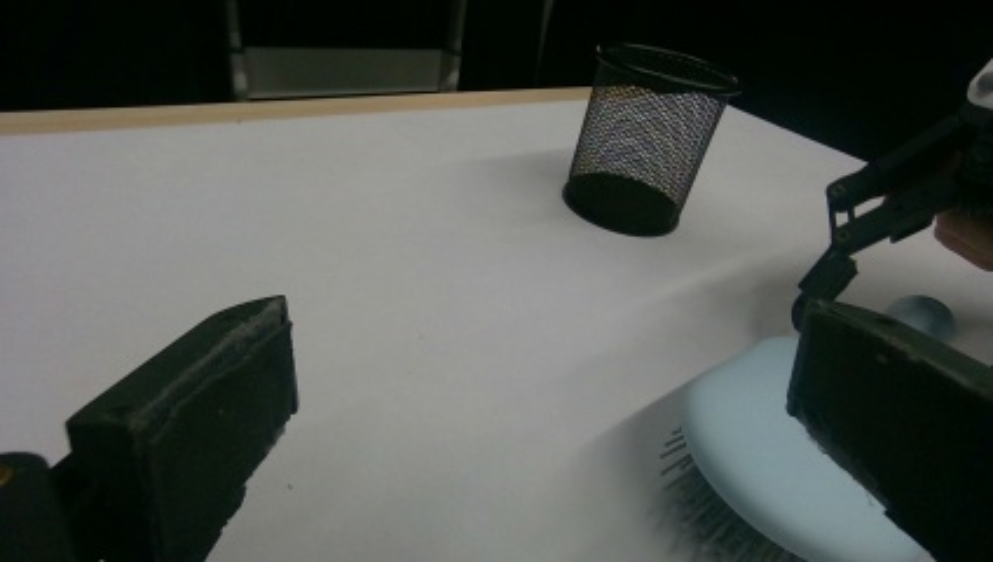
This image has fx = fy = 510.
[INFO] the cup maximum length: 5 inches
